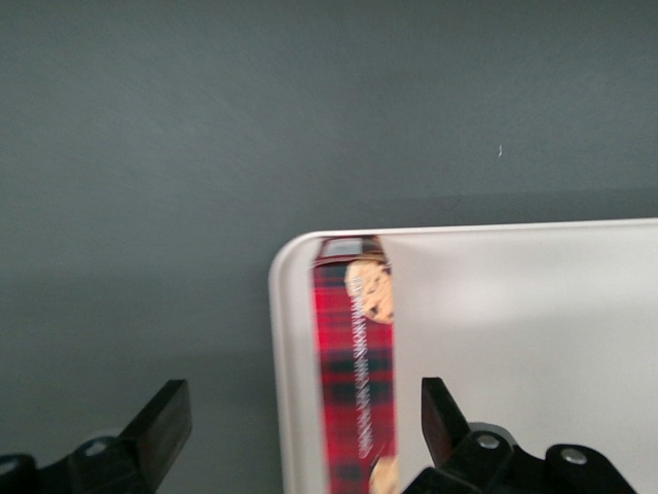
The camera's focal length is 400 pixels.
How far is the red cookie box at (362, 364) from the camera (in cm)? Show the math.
True size: about 3.5 cm
Edge pixels: (320, 366), (392, 363)
Size in the image = sqrt((392 - 320)^2 + (366 - 363)^2) = 72 px
Depth = focal length * true size / size in the image = 400 * 3.5 / 72 = 19.4 cm
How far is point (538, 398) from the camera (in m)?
0.274
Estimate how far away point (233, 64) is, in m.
0.245
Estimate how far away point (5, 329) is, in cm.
27.8
